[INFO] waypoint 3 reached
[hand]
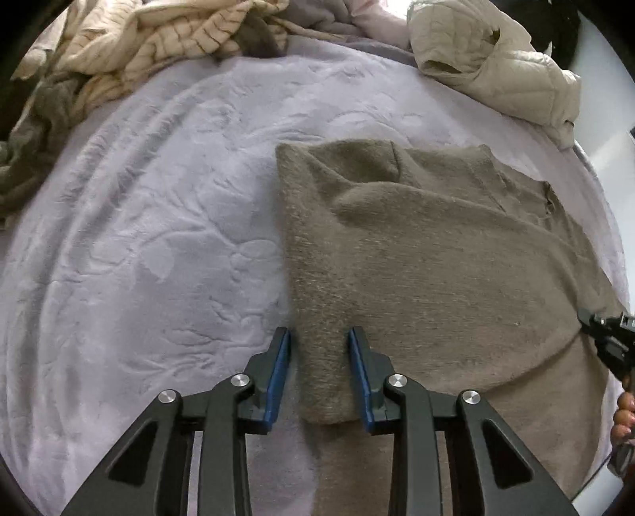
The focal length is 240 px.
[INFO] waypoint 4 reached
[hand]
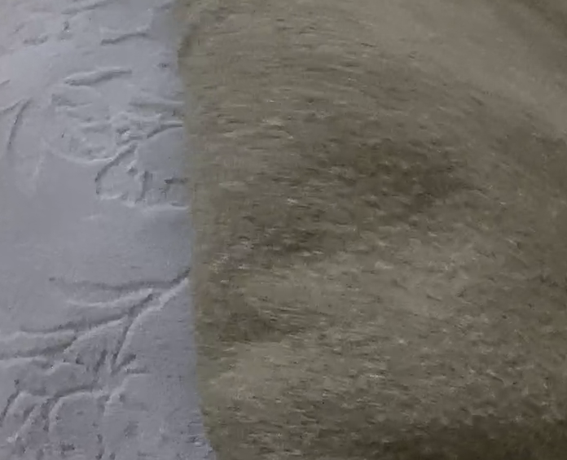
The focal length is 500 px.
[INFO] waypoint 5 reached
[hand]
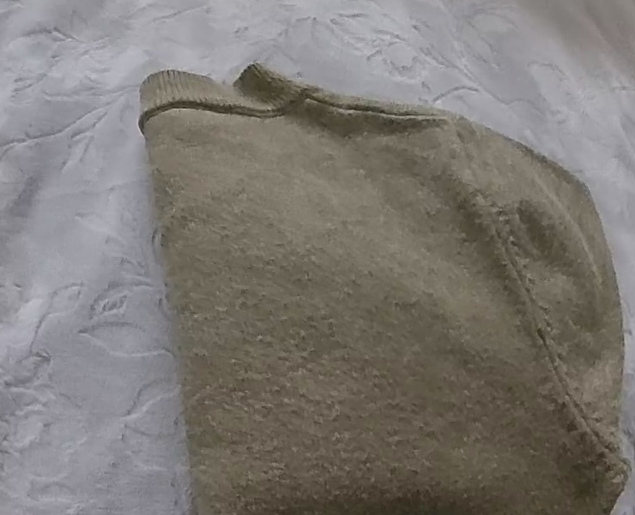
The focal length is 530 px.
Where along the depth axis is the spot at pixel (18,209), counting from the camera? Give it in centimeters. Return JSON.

{"result_cm": 22.7}

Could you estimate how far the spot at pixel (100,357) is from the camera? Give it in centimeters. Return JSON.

{"result_cm": 20.8}

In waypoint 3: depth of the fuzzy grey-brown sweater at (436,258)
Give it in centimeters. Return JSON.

{"result_cm": 13.3}

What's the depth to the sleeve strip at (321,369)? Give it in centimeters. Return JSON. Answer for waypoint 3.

{"result_cm": 10.2}

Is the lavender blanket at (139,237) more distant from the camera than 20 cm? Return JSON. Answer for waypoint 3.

{"result": false}

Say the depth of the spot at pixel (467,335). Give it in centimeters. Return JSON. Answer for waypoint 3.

{"result_cm": 11.6}

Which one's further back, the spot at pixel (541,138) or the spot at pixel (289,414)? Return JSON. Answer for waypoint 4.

{"result": "spot at pixel (541,138)"}

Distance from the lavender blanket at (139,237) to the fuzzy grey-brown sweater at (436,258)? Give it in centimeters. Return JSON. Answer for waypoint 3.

{"result_cm": 17.4}

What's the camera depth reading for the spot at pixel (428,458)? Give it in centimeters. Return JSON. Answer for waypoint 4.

{"result_cm": 9.0}

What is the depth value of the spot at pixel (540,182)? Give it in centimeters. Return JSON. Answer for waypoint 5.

{"result_cm": 24.8}

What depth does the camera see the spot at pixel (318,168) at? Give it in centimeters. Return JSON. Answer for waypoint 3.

{"result_cm": 14.0}

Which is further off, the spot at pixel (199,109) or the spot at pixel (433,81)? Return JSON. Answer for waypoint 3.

{"result": "spot at pixel (433,81)"}

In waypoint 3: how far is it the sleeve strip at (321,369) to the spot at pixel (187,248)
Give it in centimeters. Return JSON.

{"result_cm": 9.0}

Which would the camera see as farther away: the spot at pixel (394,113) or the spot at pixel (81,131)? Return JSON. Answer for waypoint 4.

{"result": "spot at pixel (81,131)"}

